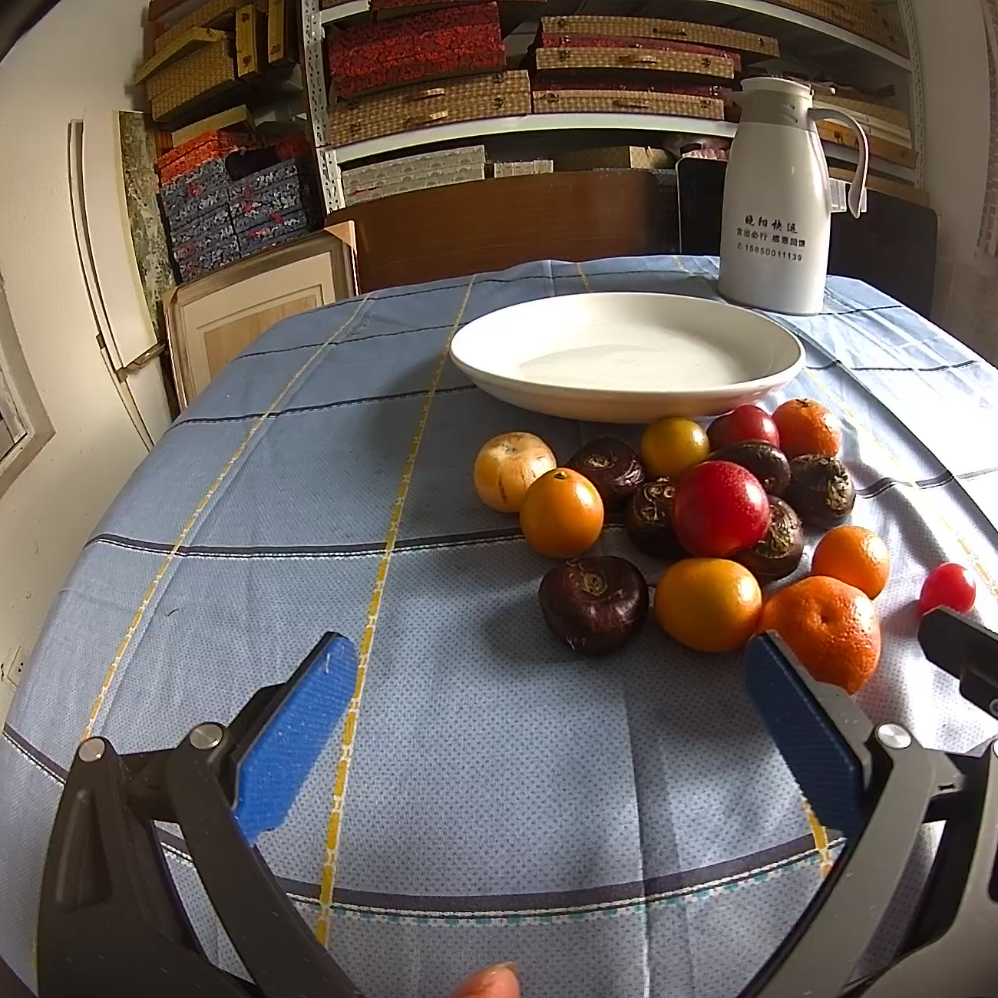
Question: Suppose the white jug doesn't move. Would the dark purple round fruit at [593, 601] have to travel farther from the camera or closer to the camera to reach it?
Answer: farther

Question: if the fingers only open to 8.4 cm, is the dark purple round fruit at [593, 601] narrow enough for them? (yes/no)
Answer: yes

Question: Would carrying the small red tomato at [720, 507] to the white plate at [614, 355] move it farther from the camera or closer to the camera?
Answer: farther

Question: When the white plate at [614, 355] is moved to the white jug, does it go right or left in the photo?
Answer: right

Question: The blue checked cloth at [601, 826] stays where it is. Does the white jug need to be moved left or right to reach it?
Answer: left

